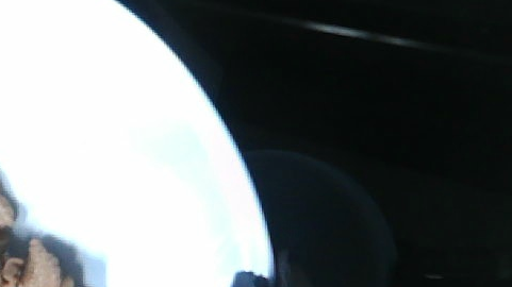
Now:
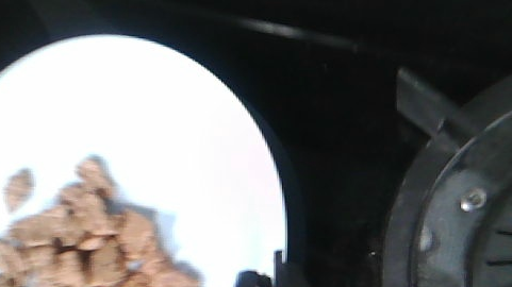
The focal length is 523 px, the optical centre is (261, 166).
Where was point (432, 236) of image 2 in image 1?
out of view
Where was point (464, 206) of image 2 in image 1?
out of view
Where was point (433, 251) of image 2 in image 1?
out of view
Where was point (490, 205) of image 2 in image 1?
out of view
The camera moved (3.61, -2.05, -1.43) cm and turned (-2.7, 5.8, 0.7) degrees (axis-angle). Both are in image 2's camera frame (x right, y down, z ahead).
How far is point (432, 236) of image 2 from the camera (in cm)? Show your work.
Match in image 1: out of view, so can't triangulate
Estimated depth ≈ 21.3 cm
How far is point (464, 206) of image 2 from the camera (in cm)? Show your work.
Match in image 1: out of view, so can't triangulate
Estimated depth ≈ 20.8 cm
